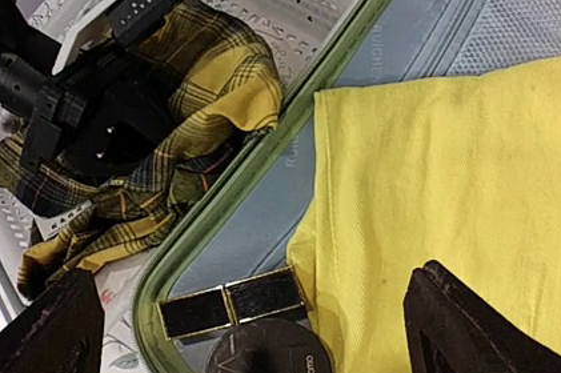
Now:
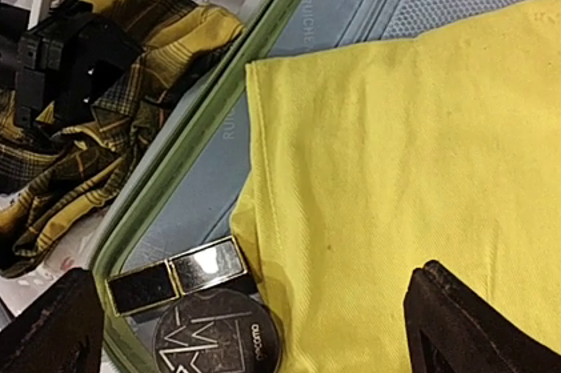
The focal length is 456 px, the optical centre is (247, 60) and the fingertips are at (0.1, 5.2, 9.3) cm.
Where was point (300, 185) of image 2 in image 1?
[362, 220]
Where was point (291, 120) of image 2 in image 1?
[357, 153]
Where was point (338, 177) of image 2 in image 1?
[398, 213]
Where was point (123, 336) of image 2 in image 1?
[169, 358]
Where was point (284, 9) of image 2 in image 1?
[355, 38]
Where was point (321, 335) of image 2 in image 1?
[371, 367]
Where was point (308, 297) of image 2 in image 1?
[362, 331]
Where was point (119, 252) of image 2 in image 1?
[169, 274]
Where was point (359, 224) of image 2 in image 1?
[414, 260]
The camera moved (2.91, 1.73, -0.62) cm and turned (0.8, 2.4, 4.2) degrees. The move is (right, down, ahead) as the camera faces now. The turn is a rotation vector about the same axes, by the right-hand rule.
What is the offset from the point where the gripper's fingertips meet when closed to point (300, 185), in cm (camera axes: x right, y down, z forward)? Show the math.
Match in image 1: (362, 220)
Lens distortion: too large to triangulate
Estimated depth ≈ 22.9 cm
Right of the camera ≈ 2.7 cm
Down from the camera ≈ 6.5 cm
From the fingertips = (right, down, depth) − fingertips = (2.7, 6.5, 22.9) − (0.1, 5.2, 9.3) = (2.6, 1.3, 13.6) cm
Between the fingers? no
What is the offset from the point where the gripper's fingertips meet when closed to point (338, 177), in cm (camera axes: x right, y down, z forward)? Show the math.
Match in image 1: (398, 213)
Lens distortion: too large to triangulate
Estimated depth ≈ 23.7 cm
Right of the camera ≈ 4.9 cm
Down from the camera ≈ 6.3 cm
From the fingertips = (right, down, depth) − fingertips = (4.9, 6.3, 23.7) − (0.1, 5.2, 9.3) = (4.8, 1.1, 14.4) cm
Between the fingers? no
